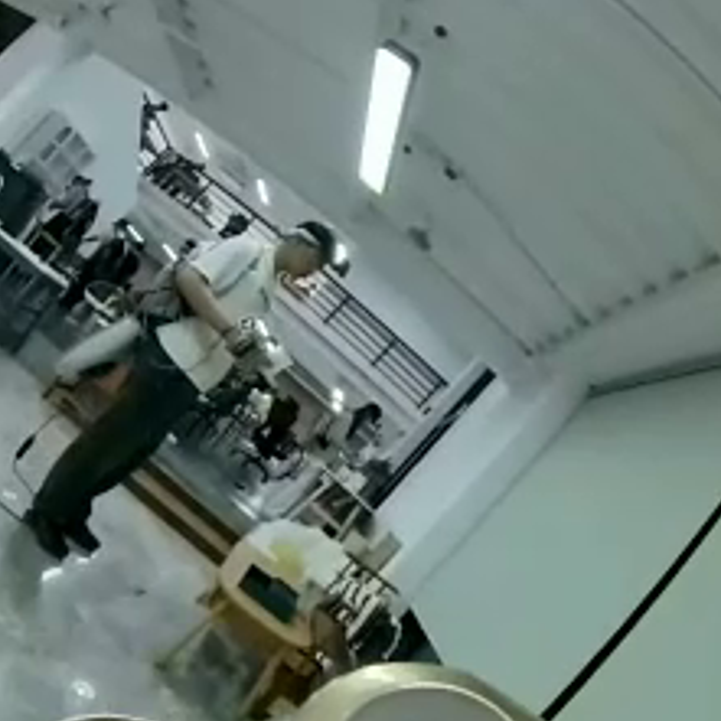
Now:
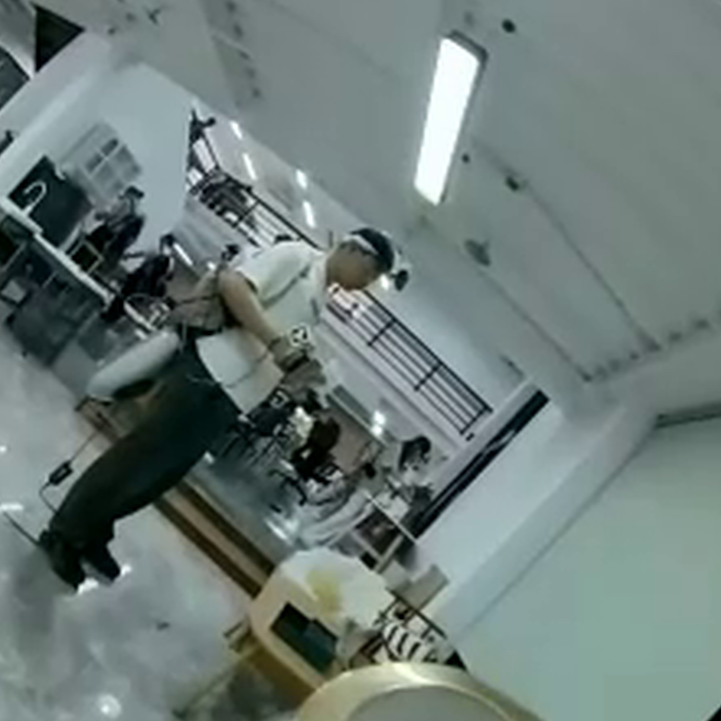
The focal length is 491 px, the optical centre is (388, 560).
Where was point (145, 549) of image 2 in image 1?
[119, 525]
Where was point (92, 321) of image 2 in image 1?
[53, 309]
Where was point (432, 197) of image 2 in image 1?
[375, 186]
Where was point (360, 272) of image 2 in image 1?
[305, 263]
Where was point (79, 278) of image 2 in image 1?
[39, 268]
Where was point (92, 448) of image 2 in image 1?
[58, 429]
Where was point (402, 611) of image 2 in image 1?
[358, 571]
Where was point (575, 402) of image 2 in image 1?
[518, 376]
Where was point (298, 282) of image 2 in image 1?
[248, 273]
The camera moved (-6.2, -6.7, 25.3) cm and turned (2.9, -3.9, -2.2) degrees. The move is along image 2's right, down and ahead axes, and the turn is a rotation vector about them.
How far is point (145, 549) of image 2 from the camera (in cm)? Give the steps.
Match in image 1: (119, 525)
Lens distortion: too large to triangulate
Estimated depth ≈ 253.2 cm
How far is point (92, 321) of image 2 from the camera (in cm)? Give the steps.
Match in image 1: (53, 309)
Lens distortion: too large to triangulate
Estimated depth ≈ 356.0 cm
